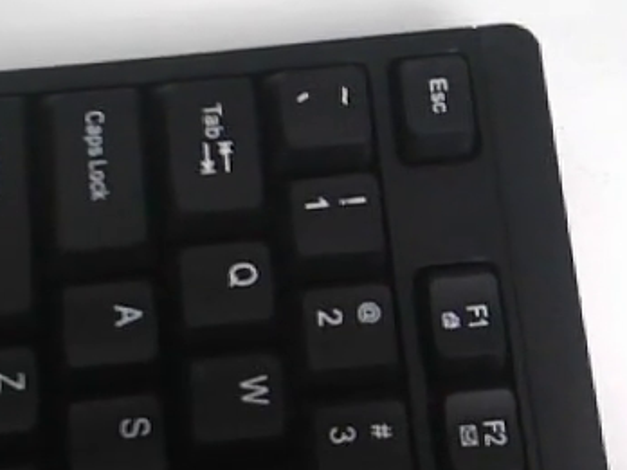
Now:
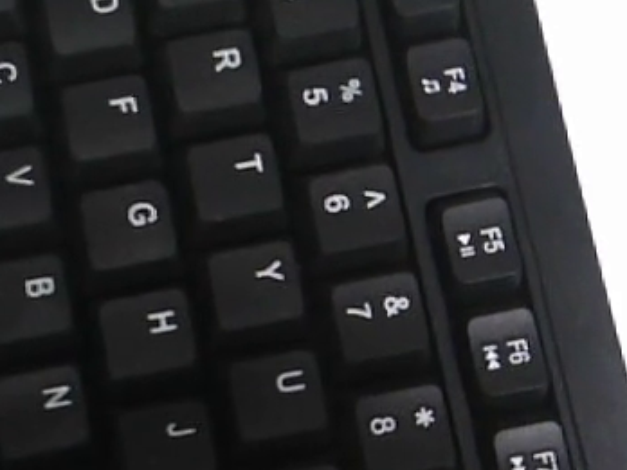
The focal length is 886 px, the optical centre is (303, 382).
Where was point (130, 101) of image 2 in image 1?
out of view
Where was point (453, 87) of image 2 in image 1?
out of view
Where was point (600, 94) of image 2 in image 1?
out of view
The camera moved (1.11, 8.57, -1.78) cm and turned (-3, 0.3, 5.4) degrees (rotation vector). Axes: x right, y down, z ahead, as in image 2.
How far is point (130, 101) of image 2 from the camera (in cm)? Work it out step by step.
Same point in image 1: out of view, so can't triangulate
Depth ≈ 15.0 cm
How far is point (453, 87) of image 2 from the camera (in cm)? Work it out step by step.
Same point in image 1: out of view, so can't triangulate
Depth ≈ 15.0 cm
